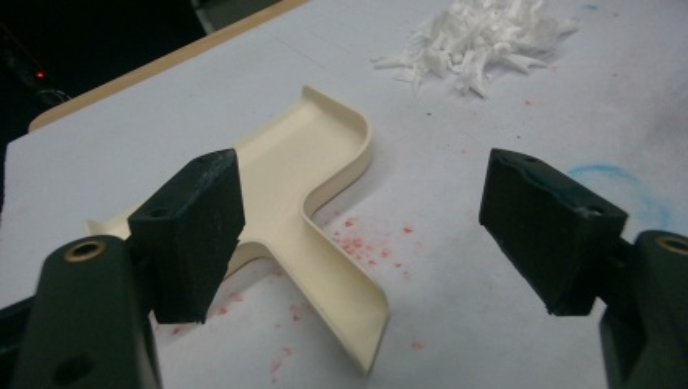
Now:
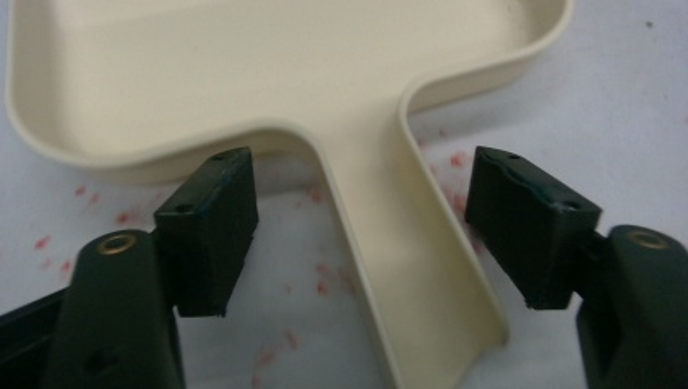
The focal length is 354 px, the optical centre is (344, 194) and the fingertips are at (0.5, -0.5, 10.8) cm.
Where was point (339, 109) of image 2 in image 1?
[277, 223]
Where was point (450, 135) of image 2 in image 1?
[341, 212]
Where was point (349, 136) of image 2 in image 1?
[285, 235]
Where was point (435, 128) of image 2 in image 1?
[332, 212]
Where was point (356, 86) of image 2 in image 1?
[282, 209]
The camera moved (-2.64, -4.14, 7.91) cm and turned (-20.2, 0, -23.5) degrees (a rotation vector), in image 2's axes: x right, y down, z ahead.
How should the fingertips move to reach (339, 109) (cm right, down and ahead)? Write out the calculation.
In image 1: (277, 223)
Lens distortion: small
With the camera's turn undone = (277, 223) rotated by (20.2, 0, 23.5) degrees = (294, 68)
Shift in x = 294 - 339 = -45 px
Pixels from centre = 294 - 344 = -50 px
Depth = (focal length * move right - pixels from centre * move ahead) / shift = (354 * (-2.64) - (-50) * 7.91) / (-45) = (-934.56 - (-395.5)) / (-45) = -539.06 / (-45) = 12.0 cm
Right of the camera = (x - centre x) * depth / focal length = (339 - 344) * 12.0 / 354 = -0.2 cm
Down from the camera = (y - centre y) * depth / focal length = (109 - 194) * 12.0 / 354 = -2.9 cm
From the fingertips = (right, down, depth) - fingertips = (-0.2, -2.9, 12.0) - (0.5, -0.5, 10.8) = (-0.7, -2.4, 1.2) cm
If I closed now, would that point be between the fingertips? no
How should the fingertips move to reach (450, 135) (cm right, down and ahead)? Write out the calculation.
In image 1: (341, 212)
Lens distortion: small
With the camera's turn undone = (341, 212) rotated by (20.2, 0, 23.5) degrees = (360, 85)
Shift in x = 360 - 450 = -90 px
Pixels from centre = 360 - 344 = 16 px
Depth = (focal length * move right - pixels from centre * move ahead) / shift = (354 * (-2.64) - 16 * 7.91) / (-90) = (-934.56 - 126.56) / (-90) = -1061.12 / (-90) = 11.8 cm
Right of the camera = (x - centre x) * depth / focal length = (450 - 344) * 11.8 / 354 = 3.5 cm
Down from the camera = (y - centre y) * depth / focal length = (135 - 194) * 11.8 / 354 = -2.0 cm
From the fingertips = (right, down, depth) - fingertips = (3.5, -2.0, 11.8) - (0.5, -0.5, 10.8) = (3.0, -1.5, 1.0) cm
If I closed now, would that point be between the fingertips? maybe
